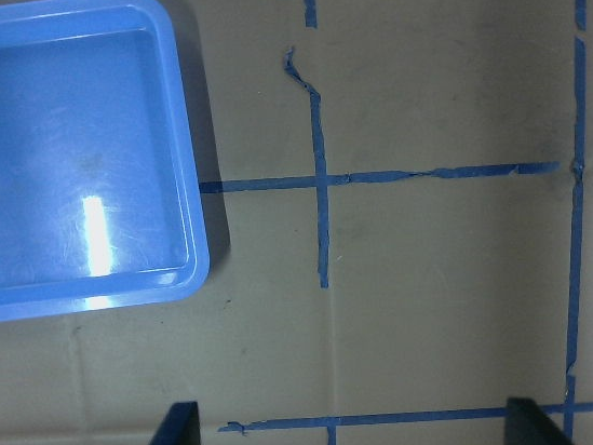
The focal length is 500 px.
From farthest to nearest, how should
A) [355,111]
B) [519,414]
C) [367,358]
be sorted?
[367,358], [355,111], [519,414]

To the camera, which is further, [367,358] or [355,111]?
[367,358]

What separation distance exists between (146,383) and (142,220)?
162 millimetres

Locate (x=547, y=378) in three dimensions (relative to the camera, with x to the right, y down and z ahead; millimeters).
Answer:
(246, 154, 484)

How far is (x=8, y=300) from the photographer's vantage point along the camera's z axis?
466 millimetres

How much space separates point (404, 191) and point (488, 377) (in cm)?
20.3

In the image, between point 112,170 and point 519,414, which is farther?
point 112,170

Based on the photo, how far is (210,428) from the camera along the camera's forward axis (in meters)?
0.500

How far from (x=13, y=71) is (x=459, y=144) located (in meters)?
0.404

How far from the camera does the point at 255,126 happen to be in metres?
0.455

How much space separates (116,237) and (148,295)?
66mm

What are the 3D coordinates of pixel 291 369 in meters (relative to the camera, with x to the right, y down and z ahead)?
(-0.005, 0.144, 0.488)

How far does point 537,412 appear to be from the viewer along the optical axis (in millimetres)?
130

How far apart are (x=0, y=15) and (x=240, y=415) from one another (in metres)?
0.412

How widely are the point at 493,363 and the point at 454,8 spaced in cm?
33.3

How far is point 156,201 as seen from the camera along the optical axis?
18.41 inches

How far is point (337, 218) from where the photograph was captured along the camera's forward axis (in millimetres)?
466

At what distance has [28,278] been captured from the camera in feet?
1.577

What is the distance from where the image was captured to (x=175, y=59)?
420 millimetres

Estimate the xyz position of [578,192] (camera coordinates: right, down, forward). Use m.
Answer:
(0.261, -0.028, 0.457)

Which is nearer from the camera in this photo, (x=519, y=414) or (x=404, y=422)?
(x=519, y=414)

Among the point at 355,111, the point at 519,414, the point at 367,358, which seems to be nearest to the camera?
the point at 519,414

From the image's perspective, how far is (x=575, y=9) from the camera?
0.435m
